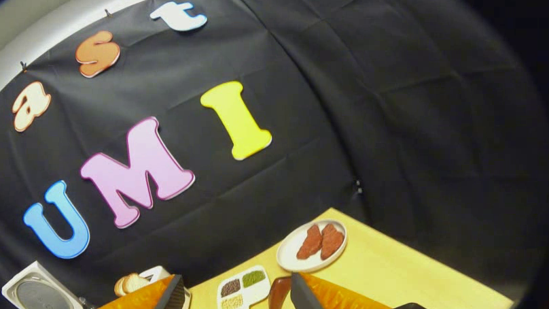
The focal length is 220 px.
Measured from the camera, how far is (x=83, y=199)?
1.770 feet

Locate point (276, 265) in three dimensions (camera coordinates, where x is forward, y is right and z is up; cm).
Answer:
(52.2, 1.8, -33.6)

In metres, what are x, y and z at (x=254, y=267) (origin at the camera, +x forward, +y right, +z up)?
(0.532, -0.045, -0.357)

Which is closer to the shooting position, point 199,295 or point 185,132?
point 199,295

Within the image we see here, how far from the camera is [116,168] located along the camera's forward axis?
1.945 ft

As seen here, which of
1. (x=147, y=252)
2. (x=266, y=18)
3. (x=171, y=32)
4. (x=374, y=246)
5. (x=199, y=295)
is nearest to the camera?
(x=374, y=246)

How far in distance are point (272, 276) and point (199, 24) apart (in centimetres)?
106.2

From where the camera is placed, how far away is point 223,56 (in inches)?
29.70

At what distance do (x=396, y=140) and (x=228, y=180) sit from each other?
0.613 meters

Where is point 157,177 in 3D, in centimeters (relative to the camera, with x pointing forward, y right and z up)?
(64.0, -38.5, -7.9)

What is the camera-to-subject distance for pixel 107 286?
0.529 meters

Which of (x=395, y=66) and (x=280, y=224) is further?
(x=280, y=224)

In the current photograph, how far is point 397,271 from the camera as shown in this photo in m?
0.307

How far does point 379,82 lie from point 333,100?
21.9 cm

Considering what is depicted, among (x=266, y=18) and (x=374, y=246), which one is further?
(x=266, y=18)

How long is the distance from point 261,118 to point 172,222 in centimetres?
52.5

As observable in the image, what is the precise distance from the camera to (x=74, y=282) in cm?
44.8

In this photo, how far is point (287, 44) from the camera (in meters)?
0.816

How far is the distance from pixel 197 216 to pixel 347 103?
71.1 centimetres

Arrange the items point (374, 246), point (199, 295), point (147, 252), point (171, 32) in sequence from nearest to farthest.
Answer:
1. point (374, 246)
2. point (199, 295)
3. point (147, 252)
4. point (171, 32)

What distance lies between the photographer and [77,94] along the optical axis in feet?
1.809

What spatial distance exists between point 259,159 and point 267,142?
0.076 m

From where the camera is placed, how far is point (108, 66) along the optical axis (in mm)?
604
